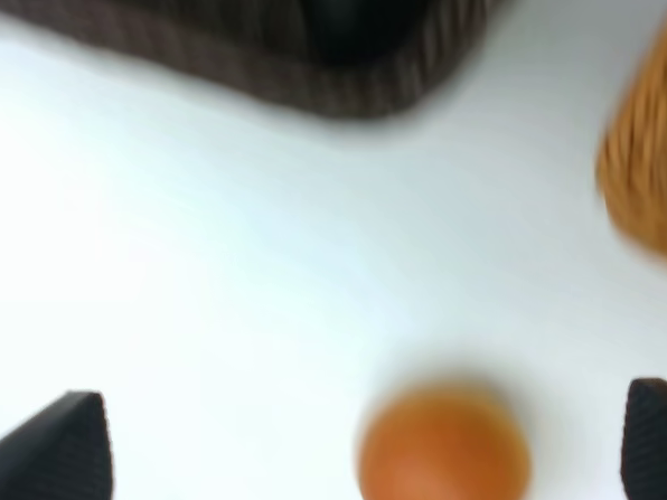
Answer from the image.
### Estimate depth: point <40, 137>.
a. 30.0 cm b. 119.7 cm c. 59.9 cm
a

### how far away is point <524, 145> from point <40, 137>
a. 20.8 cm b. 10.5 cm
a

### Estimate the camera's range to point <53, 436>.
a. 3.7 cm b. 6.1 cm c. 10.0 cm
c

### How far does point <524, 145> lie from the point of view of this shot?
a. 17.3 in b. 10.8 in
b

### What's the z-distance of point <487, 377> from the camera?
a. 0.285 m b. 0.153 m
a

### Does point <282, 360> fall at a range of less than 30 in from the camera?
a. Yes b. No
a

